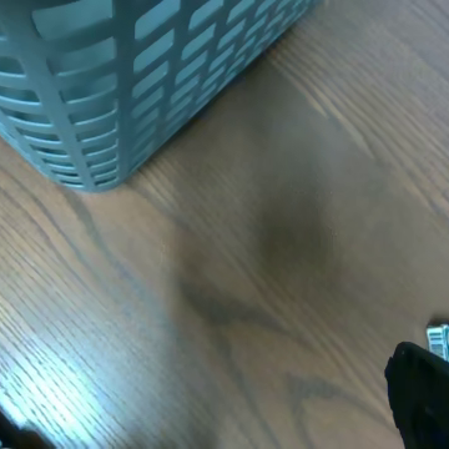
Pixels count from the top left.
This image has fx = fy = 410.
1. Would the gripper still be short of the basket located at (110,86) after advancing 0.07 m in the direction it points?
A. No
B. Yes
B
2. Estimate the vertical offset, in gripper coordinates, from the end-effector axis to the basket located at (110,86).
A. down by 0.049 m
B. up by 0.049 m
B
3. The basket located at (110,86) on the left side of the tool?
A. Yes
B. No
A
